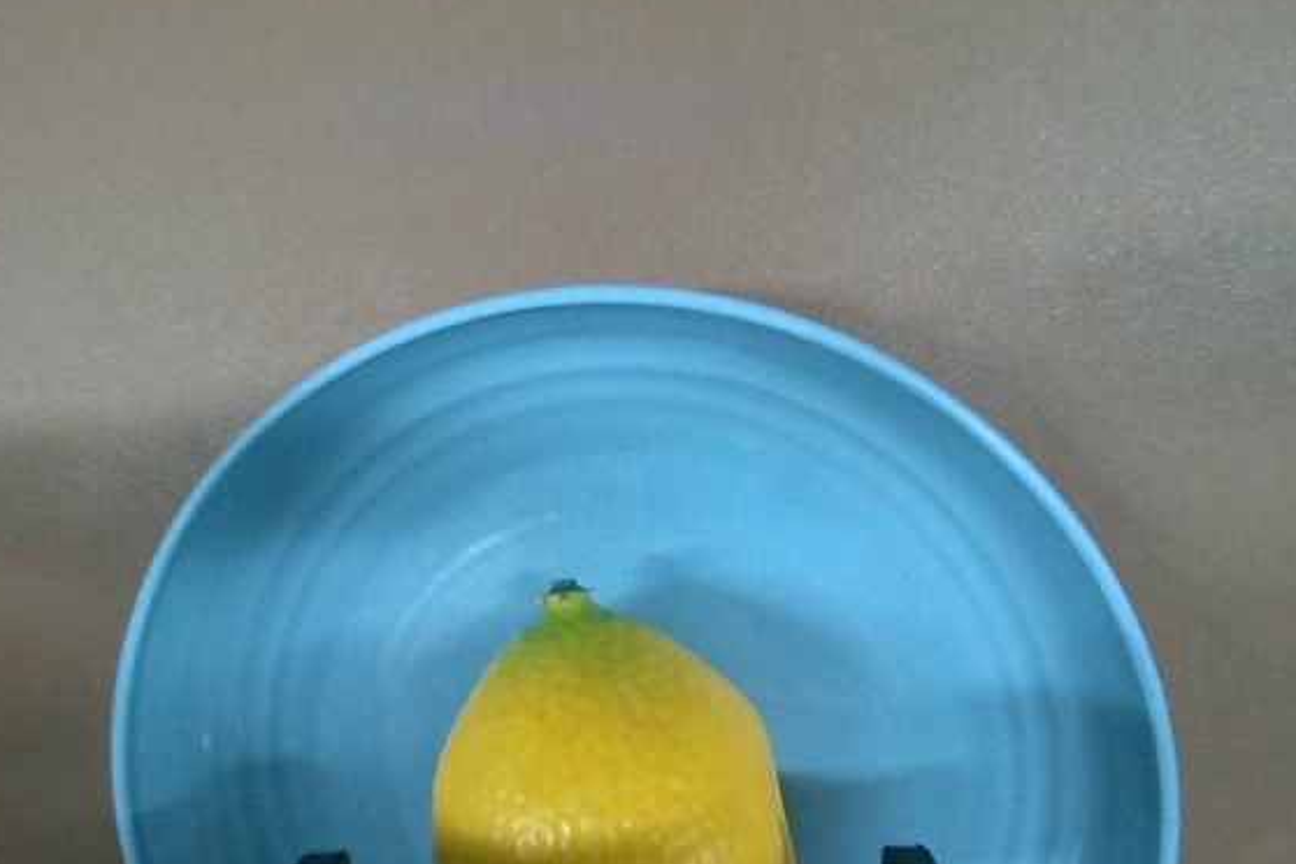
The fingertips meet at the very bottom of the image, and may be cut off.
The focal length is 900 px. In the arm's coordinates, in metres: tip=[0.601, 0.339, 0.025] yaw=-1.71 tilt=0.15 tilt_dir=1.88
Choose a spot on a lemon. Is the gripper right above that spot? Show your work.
Lemon: at (621, 844)
Where the gripper would land: (619, 860)
Error right in the image ≈ 0.007 m
Error up in the image ≈ 0.021 m
Image right, in the arm's axes = (cos(yaw), sin(yaw)) = (cos(-1.71), sin(-1.71)) = (-0.139, -0.990)
Image up, in the arm's axes = (-sin(yaw), cos(yaw)) = (0.990, -0.139)
Move = error right × image right + error up × image up = 0.007 × (-0.139, -0.990) + 0.021 × (0.990, -0.139) = (0.020, -0.010) m
Target = tip + move = (0.601, 0.339) + (0.020, -0.010) = (0.621, 0.329) m
Length of the move = √(0.020² + (-0.010)²) = 0.022 m
Lined up (within 0.02 m)? 0.022 ≥ 0.02, so no
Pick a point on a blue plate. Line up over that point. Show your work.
Blue plate: at (630, 437)
Where the gripper would land: (619, 860)
Error right in the image ≈ 0.000 m
Error up in the image ≈ 0.076 m
Image right, in the arm's axes = (cos(yaw), sin(yaw)) = (cos(-1.71), sin(-1.71)) = (-0.139, -0.990)
Image up, in the arm's axes = (-sin(yaw), cos(yaw)) = (0.990, -0.139)
Move = error right × image right + error up × image up = 0.000 × (-0.139, -0.990) + 0.076 × (0.990, -0.139) = (0.075, -0.011) m
Target = tip + move = (0.601, 0.339) + (0.075, -0.011) = (0.676, 0.328) m
Length of the move = √(0.075² + (-0.011)²) = 0.076 m
Already lined up (within 0.02 m)? 0.076 ≥ 0.02, so no
